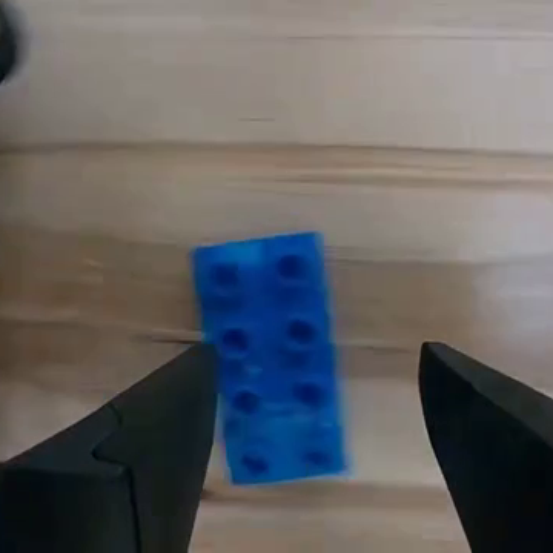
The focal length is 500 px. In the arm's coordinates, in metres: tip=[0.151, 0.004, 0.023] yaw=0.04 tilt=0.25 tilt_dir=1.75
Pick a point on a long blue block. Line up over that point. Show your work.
Long blue block: at (268, 354)
Where the gripper would land: (320, 347)
Error right in the picture ≈ -0.014 m
Error up in the picture ≈ -0.001 m
Picture right, in the arm's axes = (cos(yaw), sin(yaw)) = (cos(0.04), sin(0.04)) = (0.999, 0.040)
Picture up, in the arm's axes = (-sin(yaw), cos(yaw)) = (-0.040, 0.999)
Move = error right * picture right + error up * picture up = -0.014 * (0.999, 0.040) + (-0.001) * (-0.040, 0.999) = (-0.014, -0.002) m
Target = tip + move = (0.151, 0.004) + (-0.014, -0.002) = (0.137, 0.002) m
Distance to move = sqrt((-0.014)^2 + (-0.002)^2) = 0.014 m
Lined up to begin with (within 0.02 m)? 0.014 < 0.02, so yes
